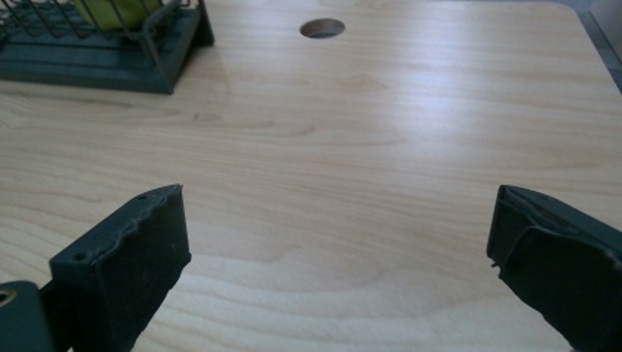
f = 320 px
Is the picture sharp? No, it is rather soft and grainy, with a pale glare on the right side.
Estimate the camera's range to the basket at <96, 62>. 297 mm
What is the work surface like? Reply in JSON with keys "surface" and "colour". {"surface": "wood-grain tabletop", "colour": "light tan"}
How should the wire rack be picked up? Grip it by a sturdy part of the frame and keep it level so its contents don't fall out.
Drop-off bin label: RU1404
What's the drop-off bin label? RU1404
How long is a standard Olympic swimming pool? 50 metres
